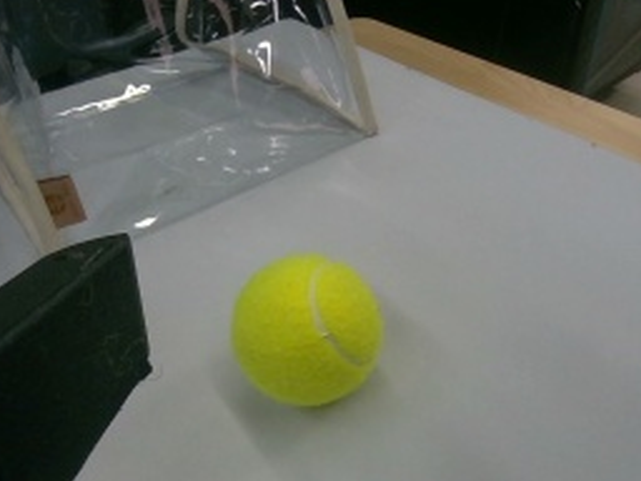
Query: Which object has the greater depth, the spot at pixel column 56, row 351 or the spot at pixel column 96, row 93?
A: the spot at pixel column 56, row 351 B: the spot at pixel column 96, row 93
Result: B: the spot at pixel column 96, row 93
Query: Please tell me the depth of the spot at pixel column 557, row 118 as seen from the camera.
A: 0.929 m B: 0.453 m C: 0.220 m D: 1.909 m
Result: B: 0.453 m
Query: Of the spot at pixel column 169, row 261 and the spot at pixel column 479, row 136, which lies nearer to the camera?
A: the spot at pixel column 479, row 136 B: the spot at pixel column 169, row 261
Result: B: the spot at pixel column 169, row 261
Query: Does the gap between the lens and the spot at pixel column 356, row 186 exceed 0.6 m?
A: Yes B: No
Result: B: No
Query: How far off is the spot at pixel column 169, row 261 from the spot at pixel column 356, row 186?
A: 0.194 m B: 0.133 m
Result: B: 0.133 m
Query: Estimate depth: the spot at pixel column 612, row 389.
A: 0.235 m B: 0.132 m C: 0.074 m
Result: A: 0.235 m
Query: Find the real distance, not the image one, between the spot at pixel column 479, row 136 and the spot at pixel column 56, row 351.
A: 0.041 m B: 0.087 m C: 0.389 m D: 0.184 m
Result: C: 0.389 m
